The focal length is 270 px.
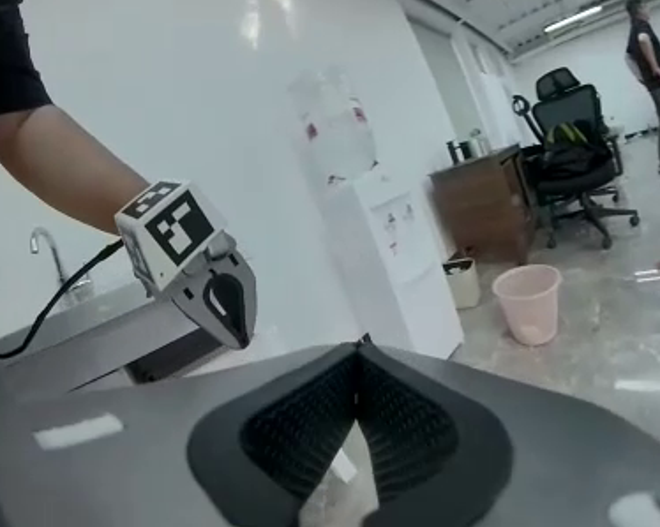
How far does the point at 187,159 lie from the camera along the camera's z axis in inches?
39.74

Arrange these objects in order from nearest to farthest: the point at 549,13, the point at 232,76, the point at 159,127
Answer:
the point at 159,127 → the point at 232,76 → the point at 549,13

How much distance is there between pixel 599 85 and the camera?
9.005ft

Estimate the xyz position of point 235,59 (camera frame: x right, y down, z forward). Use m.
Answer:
(-0.524, -1.023, 1.103)

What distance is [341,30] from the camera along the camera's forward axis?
58.34 inches

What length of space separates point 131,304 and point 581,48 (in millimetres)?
6927

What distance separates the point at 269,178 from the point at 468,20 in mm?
4206

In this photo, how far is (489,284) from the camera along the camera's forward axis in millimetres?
1475

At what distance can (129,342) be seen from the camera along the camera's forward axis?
513mm

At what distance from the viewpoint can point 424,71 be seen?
200.4 centimetres

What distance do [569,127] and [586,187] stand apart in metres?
0.504

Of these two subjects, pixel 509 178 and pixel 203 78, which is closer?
pixel 203 78

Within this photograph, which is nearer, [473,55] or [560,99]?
[560,99]

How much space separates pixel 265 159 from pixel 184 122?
401 millimetres

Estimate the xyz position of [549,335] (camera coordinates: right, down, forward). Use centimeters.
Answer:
(86.8, 33.3, 87.3)

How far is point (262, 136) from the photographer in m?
1.178

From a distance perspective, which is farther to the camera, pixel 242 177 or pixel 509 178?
pixel 509 178

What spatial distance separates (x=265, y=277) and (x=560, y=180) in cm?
190.8

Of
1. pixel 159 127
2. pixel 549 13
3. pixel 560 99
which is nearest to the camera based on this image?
pixel 159 127

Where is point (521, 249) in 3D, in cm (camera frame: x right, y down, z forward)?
(120.7, -5.0, 143.9)

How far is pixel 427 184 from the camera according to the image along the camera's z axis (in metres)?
1.830

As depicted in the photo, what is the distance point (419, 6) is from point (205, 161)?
323.2 cm

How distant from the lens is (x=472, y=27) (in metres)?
2.850
